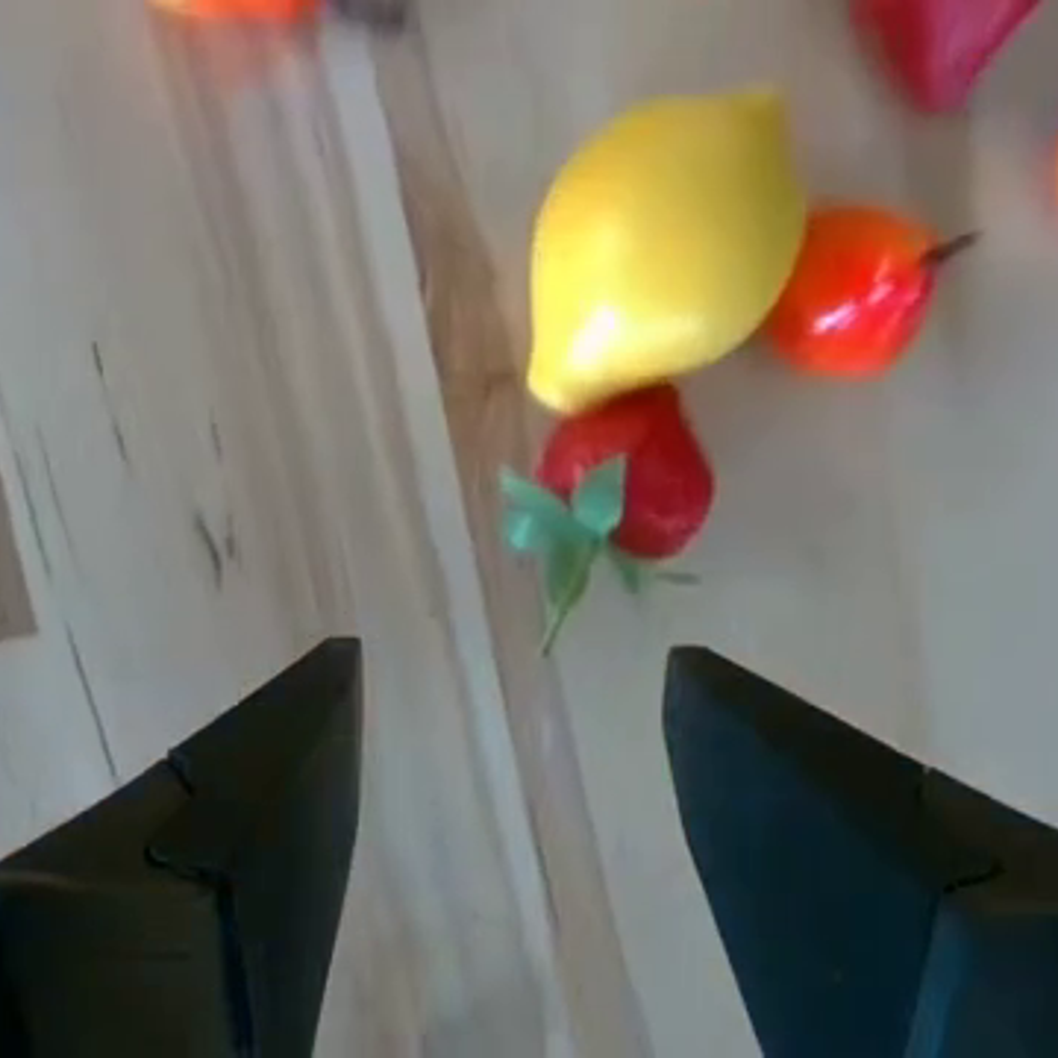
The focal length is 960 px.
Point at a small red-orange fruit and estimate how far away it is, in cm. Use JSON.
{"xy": [856, 286], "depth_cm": 16.6}
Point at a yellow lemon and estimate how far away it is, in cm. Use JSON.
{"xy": [665, 239], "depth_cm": 15.1}
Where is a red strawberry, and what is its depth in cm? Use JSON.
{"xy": [633, 480], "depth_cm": 16.7}
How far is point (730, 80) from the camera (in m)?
0.187
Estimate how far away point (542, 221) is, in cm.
16.5
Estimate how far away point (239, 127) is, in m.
0.183
